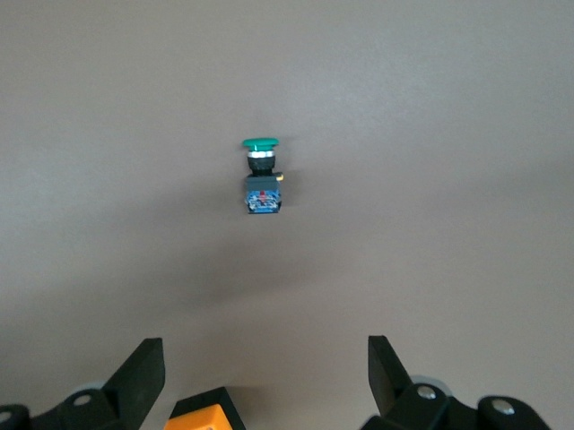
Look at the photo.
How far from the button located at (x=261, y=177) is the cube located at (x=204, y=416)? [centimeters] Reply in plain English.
Somewhere around 28.8 centimetres.
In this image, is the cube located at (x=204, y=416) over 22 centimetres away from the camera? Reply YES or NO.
YES
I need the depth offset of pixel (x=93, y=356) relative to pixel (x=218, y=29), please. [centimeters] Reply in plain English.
by 8.7 centimetres
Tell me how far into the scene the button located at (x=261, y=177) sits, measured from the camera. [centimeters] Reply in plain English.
36.3 centimetres.
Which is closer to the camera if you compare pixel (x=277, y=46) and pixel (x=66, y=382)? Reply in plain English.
Looks like pixel (x=277, y=46).
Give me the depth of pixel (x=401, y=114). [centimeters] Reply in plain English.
Close to 36.9 centimetres.
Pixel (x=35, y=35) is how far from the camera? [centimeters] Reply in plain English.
Close to 36.3 centimetres.
